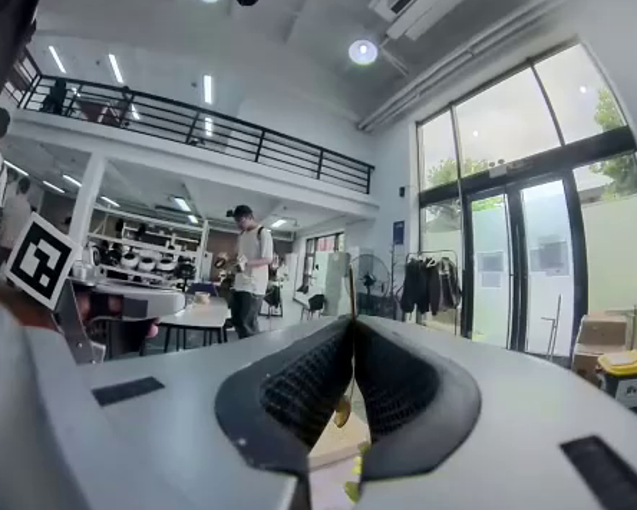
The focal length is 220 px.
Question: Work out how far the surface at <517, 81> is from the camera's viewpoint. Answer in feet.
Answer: 5.7 feet

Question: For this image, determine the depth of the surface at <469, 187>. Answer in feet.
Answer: 8.6 feet

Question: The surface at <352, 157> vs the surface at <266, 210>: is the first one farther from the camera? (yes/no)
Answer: no

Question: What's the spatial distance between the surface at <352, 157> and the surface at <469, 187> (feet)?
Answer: 8.6 feet

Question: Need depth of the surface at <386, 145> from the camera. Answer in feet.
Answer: 13.6 feet

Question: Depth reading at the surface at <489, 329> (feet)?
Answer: 7.8 feet

